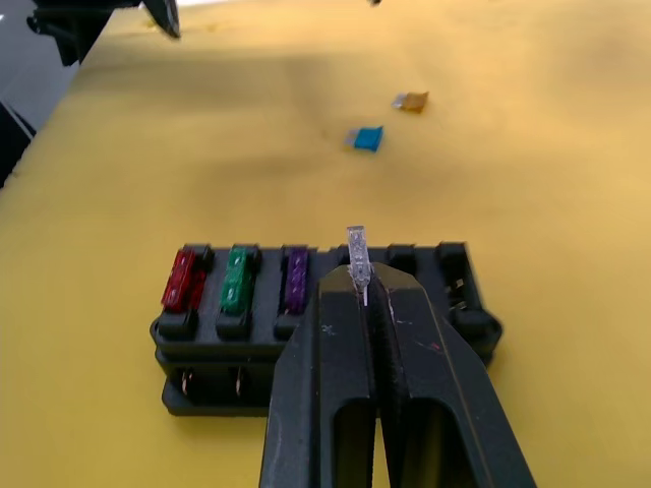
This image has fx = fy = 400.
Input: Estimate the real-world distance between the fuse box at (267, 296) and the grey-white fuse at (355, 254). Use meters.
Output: roughly 0.030 meters
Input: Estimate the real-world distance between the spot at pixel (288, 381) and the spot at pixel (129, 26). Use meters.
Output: roughly 0.370 meters
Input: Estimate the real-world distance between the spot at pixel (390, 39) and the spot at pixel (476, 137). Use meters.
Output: roughly 0.133 meters
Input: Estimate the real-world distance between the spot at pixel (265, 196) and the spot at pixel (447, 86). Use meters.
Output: roughly 0.140 meters
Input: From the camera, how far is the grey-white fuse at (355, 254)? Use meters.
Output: That's 0.106 meters.
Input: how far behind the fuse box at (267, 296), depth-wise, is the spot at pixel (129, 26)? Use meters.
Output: About 0.211 meters.
